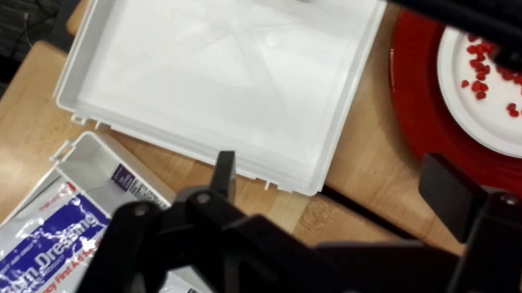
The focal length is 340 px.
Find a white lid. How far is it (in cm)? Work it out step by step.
Pixel: (229, 71)
Edges: (88, 6), (352, 101)
Apparent size = √((352 - 88)² + (101 - 6)²) = 281 px
True size ≈ 24.3 cm
Distance = focal length · true size / apparent size = 340 · 24.3 / 281 = 29.4 cm
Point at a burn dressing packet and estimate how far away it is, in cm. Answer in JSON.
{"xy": [40, 242], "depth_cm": 25.9}
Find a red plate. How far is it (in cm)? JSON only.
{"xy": [412, 103], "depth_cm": 28.8}
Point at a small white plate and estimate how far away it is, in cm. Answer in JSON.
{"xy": [460, 112], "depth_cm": 28.9}
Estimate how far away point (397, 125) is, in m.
0.310
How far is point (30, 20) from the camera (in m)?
1.198
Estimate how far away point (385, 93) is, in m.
0.311
